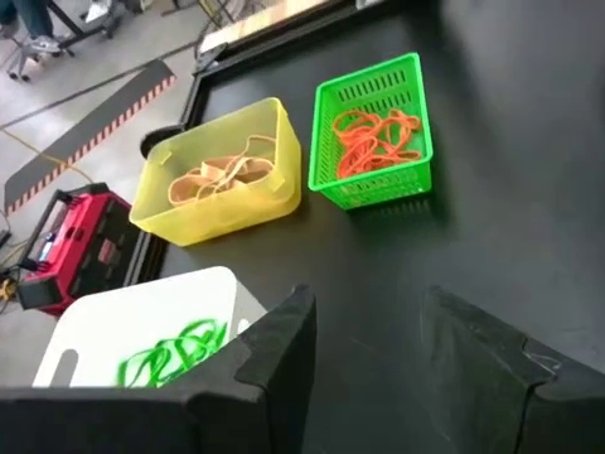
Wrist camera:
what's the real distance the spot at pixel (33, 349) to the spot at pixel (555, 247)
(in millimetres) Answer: approx 2262 mm
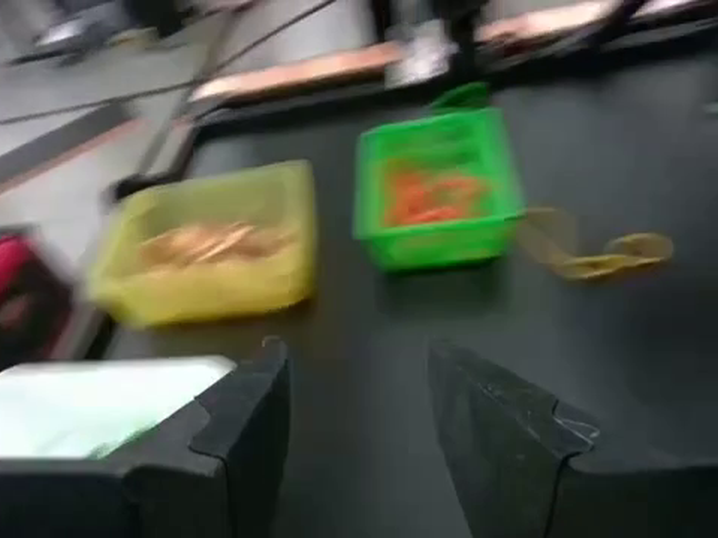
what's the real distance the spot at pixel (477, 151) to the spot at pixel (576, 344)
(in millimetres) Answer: approx 213 mm
